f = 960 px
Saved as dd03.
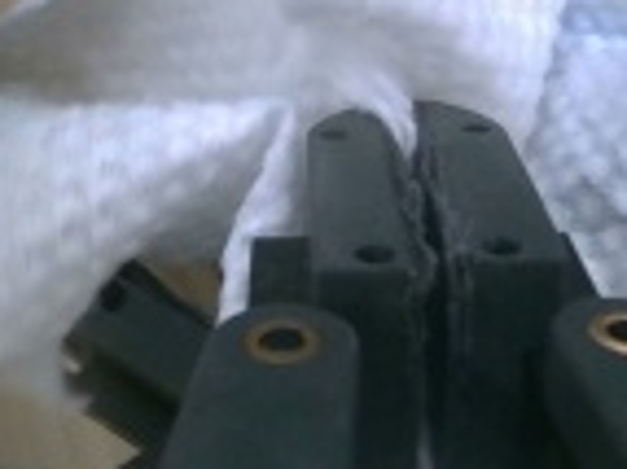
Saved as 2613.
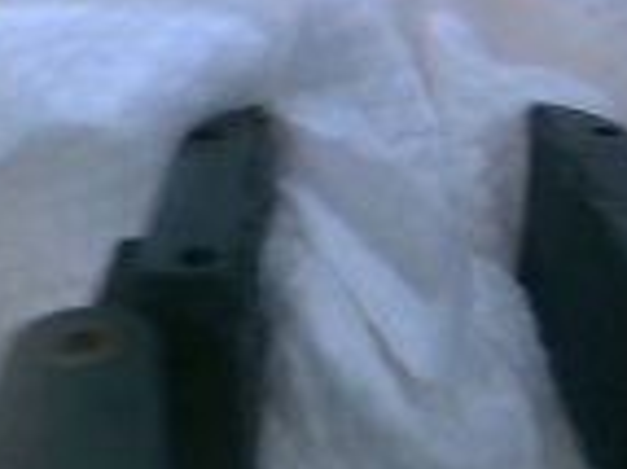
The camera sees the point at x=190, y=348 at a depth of 0.068 meters.
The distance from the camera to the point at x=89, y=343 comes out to 0.066 meters.
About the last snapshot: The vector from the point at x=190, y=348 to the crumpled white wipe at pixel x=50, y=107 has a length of 0.035 meters.
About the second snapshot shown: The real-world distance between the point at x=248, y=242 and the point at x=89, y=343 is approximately 0.016 meters.
